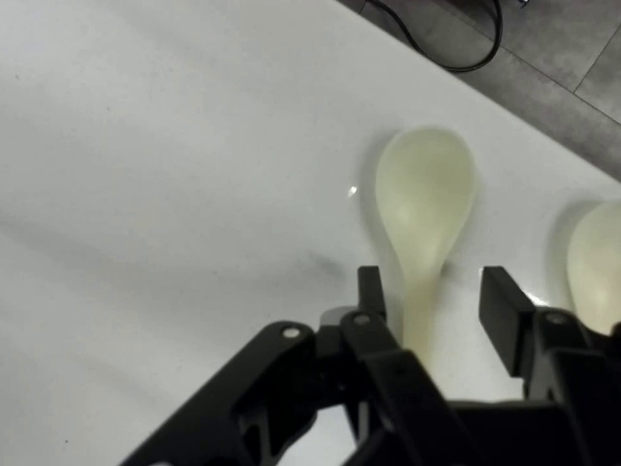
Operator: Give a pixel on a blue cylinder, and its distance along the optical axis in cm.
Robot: no blue cylinder in this image
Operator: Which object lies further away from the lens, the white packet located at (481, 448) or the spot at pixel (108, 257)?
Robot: not in the image
Operator: distance camera the spot at pixel (369, 221)
(in cm)
Robot: 18.2
Operator: Is the spot at pixel (373, 41) more in the foreground than the spot at pixel (6, 283)? Reply YES or NO.
Robot: YES
